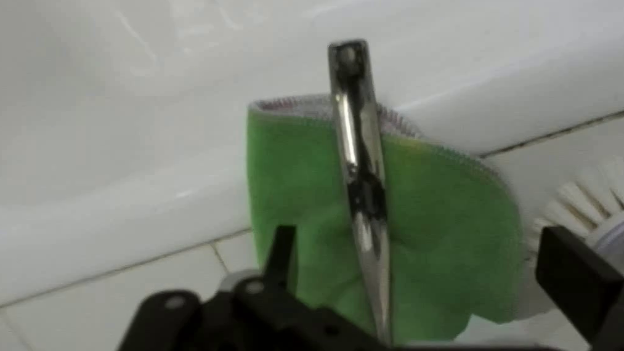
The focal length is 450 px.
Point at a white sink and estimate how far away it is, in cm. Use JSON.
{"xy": [91, 121], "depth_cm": 19.1}
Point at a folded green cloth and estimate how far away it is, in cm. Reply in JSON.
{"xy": [448, 232], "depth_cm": 18.3}
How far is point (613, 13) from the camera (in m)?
0.164
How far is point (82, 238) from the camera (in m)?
0.191
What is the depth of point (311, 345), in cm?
8.7
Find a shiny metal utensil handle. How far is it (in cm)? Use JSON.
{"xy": [362, 146], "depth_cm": 16.3}
